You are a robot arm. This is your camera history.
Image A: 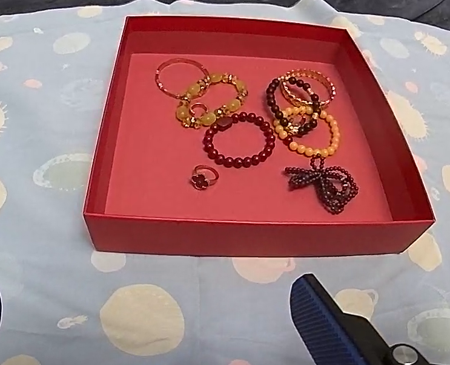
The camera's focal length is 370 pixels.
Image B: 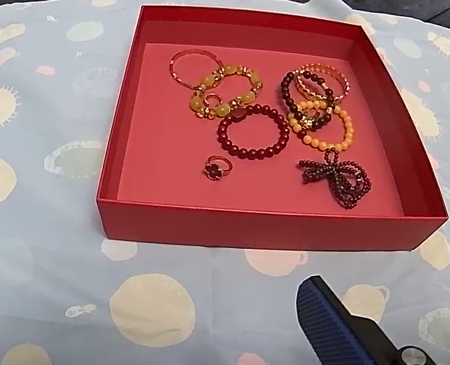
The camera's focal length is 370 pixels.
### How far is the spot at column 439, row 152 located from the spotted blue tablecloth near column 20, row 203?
15.5 inches

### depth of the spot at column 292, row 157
12.3 inches

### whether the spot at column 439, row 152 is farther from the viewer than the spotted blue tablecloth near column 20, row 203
Yes

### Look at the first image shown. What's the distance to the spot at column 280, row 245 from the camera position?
9.8 inches

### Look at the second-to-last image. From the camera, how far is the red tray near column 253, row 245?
9.7 inches

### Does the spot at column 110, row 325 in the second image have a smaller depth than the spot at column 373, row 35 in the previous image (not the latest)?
Yes

